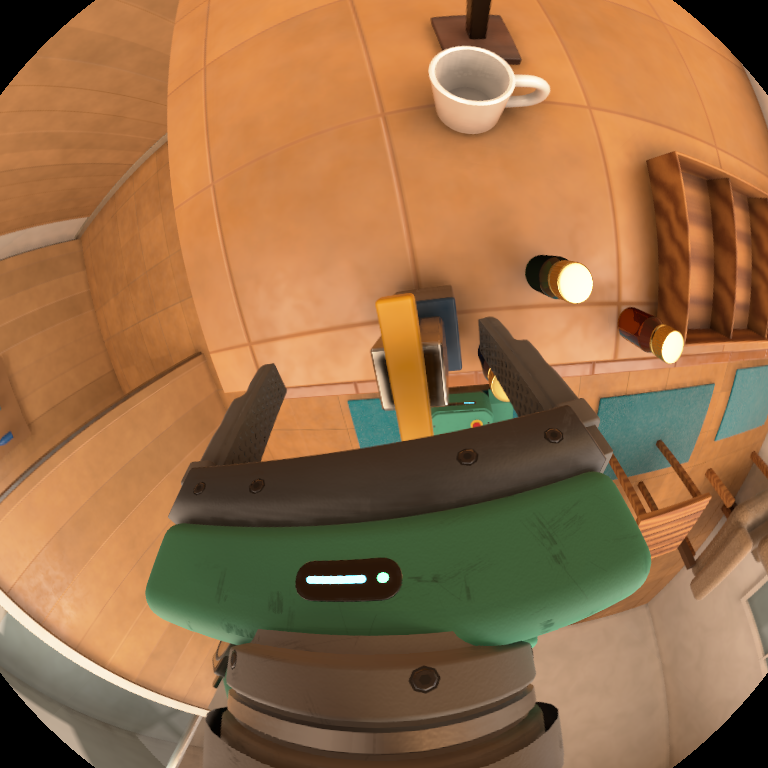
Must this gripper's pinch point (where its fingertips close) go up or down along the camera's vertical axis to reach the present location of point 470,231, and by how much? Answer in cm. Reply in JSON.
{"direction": "up", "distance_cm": 11.6}

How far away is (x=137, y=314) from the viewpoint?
152.5cm

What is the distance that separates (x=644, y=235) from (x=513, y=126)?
16.1 cm

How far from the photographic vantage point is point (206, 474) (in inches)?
2.77

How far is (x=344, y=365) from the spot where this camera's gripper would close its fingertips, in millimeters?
152

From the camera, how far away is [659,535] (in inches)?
31.35

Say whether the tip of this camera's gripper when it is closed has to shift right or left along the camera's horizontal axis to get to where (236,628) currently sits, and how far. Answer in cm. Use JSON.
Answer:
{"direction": "left", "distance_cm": 2.3}

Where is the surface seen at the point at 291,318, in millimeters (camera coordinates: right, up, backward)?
(-97, 68, -287)

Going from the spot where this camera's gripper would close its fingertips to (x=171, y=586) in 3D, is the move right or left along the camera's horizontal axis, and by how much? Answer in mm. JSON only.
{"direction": "left", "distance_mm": 43}

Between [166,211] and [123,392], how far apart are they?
5.960ft

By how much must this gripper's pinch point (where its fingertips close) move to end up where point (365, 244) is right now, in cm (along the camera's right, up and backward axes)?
(-1.3, 11.1, -8.9)

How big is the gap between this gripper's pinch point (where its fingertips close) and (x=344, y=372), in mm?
155

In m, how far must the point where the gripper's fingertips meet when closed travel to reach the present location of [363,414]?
1.303

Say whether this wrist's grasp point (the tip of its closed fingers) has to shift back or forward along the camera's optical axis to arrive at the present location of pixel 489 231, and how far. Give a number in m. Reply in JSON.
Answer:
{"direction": "forward", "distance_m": 0.062}

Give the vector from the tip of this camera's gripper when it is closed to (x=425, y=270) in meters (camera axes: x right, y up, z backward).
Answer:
(0.041, 0.086, -0.089)

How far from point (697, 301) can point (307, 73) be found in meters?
0.476

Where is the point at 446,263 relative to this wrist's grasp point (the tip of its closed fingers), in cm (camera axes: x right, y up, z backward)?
(5.9, 9.1, -8.3)

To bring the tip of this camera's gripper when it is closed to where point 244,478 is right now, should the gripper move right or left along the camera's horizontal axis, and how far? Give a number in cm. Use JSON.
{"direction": "left", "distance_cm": 3.2}

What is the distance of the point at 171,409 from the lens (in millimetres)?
1260

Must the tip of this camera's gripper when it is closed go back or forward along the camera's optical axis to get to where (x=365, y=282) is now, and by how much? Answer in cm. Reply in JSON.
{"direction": "forward", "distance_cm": 10.5}
